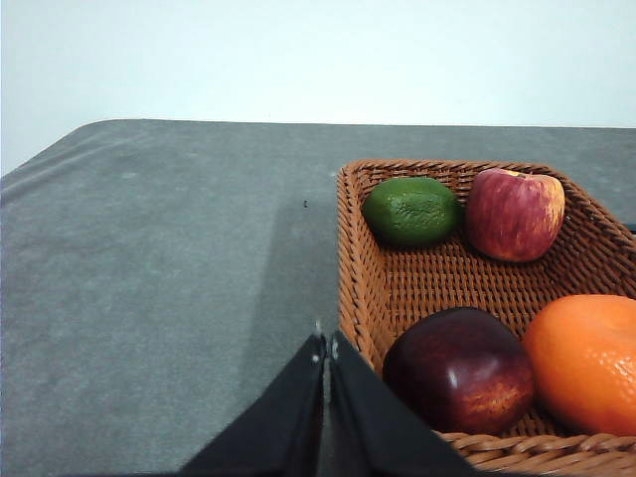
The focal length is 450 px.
The point at (400, 204) has a depth from the camera of 35.2cm.
The point at (615, 451) has a depth from the camera of 16.6cm.
The point at (602, 248) has a depth from the camera of 31.4cm.
The point at (495, 144) has a depth from the camera of 65.0cm.
The point at (78, 42) has a depth from the camera of 66.7cm.
The point at (248, 455) has a depth from the camera of 7.2cm.
Measured from the camera, the point at (432, 45) is 67.1cm away.
